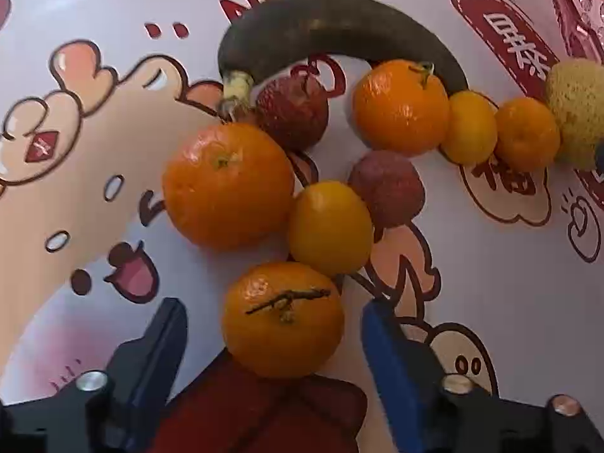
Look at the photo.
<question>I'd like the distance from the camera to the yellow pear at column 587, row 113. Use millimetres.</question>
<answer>151 mm</answer>
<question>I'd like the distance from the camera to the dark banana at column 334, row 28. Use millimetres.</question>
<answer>173 mm</answer>
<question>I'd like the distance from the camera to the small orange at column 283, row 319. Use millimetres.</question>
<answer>110 mm</answer>
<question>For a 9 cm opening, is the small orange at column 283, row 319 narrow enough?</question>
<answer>Yep</answer>
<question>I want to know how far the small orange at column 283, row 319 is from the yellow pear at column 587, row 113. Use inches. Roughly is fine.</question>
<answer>7 in</answer>
